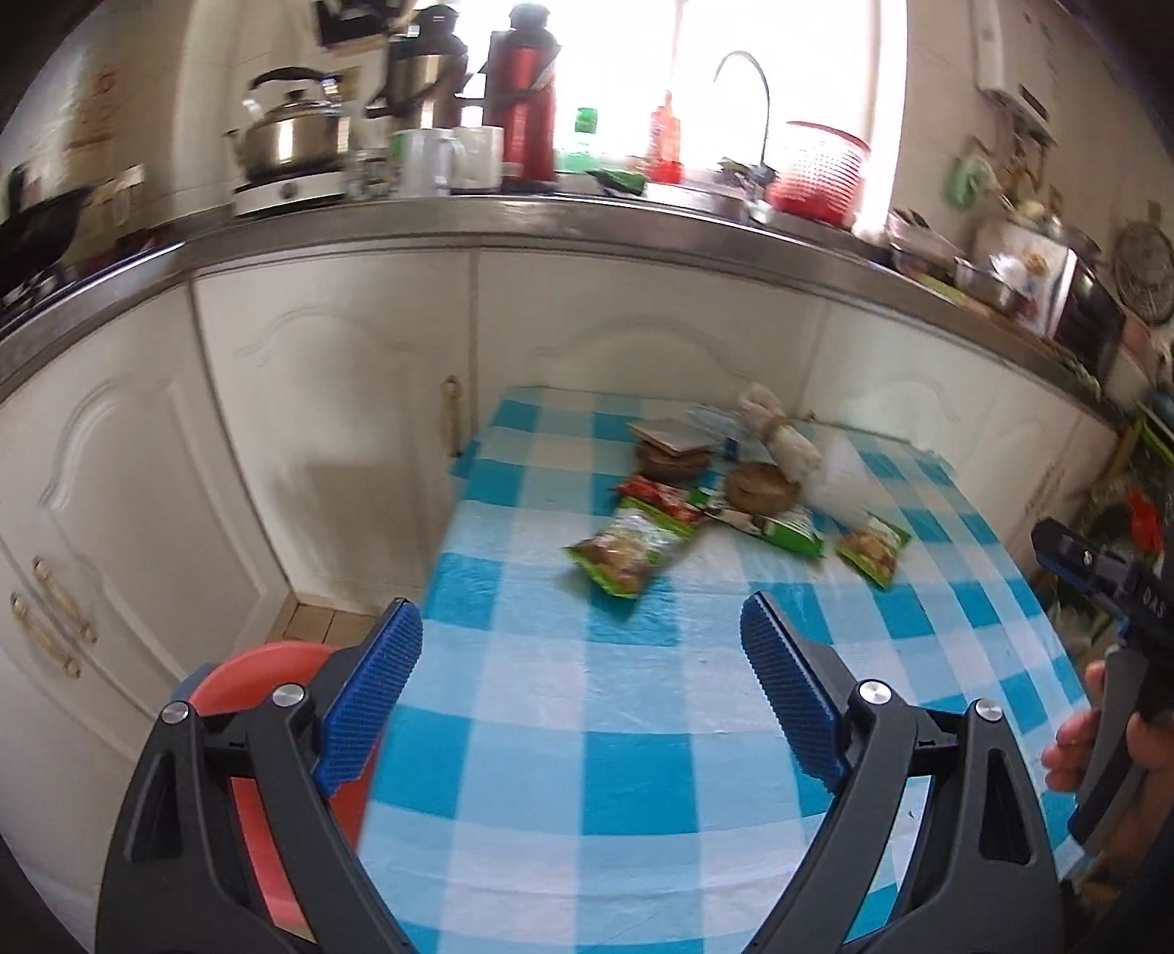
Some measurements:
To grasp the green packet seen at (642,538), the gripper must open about 5 cm.
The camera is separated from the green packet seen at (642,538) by 30 cm.
